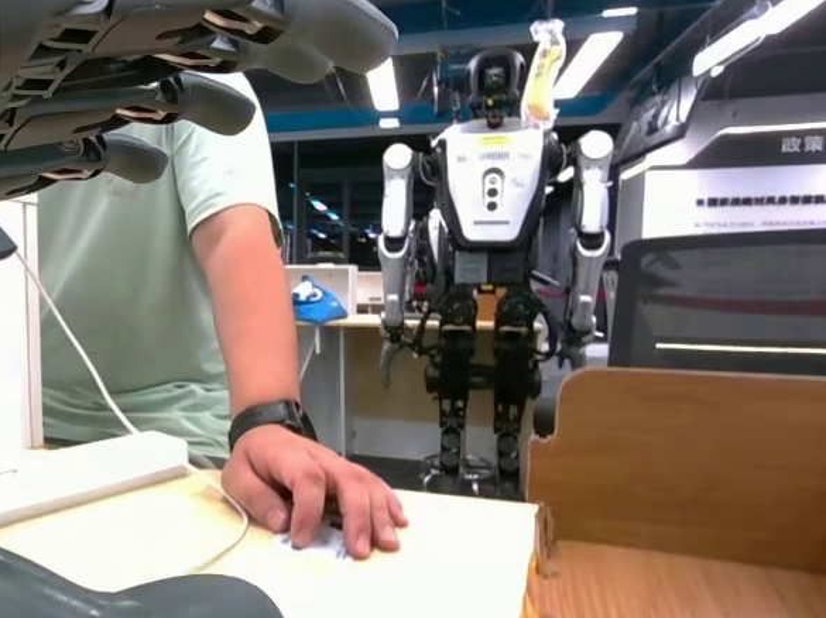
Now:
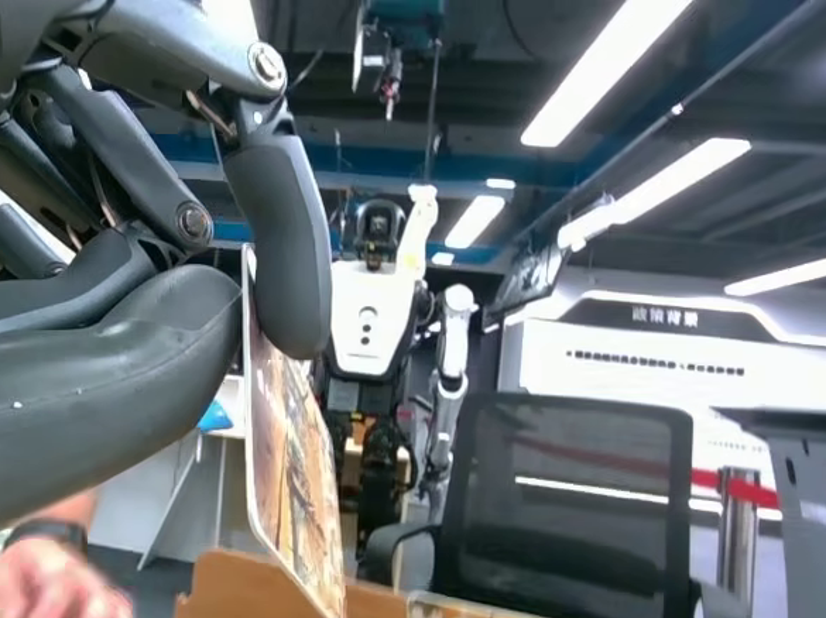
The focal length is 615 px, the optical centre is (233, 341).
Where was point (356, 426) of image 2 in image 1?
[486, 298]
